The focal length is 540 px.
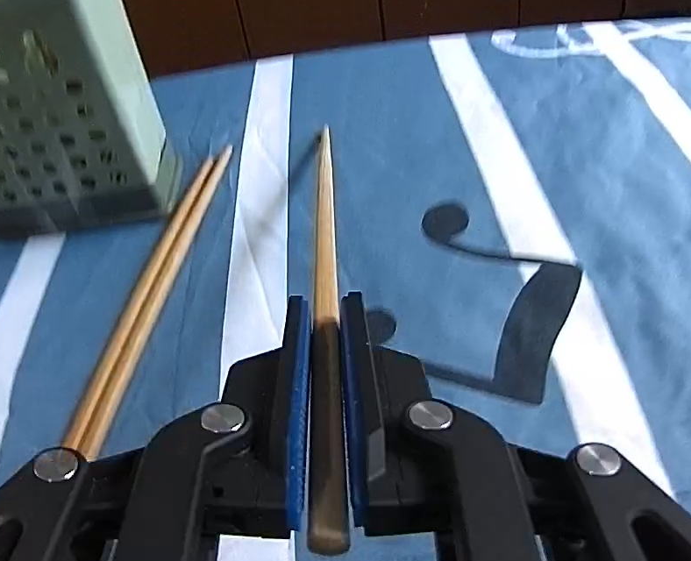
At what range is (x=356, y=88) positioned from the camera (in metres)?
0.34

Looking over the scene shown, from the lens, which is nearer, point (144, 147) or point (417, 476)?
point (417, 476)

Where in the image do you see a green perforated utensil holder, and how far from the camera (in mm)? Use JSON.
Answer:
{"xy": [39, 124], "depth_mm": 226}

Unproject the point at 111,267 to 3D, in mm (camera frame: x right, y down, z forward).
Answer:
(-120, -3, 262)

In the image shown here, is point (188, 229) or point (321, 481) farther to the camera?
point (188, 229)

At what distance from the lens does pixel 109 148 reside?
0.24 meters

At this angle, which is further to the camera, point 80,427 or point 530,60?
point 530,60

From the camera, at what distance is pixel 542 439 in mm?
184

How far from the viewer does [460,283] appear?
0.766 feet

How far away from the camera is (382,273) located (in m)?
0.24

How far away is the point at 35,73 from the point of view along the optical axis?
202 millimetres

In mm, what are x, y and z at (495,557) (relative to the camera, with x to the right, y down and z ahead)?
(18, 35, 59)

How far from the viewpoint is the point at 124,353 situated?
22.2 centimetres

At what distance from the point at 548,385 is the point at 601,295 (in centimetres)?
5.1

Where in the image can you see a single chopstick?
[325,221]

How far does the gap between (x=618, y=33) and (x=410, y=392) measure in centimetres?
39.4

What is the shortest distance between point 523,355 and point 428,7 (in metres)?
1.38

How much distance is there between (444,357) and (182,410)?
0.11 metres

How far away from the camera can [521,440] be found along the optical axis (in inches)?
7.28
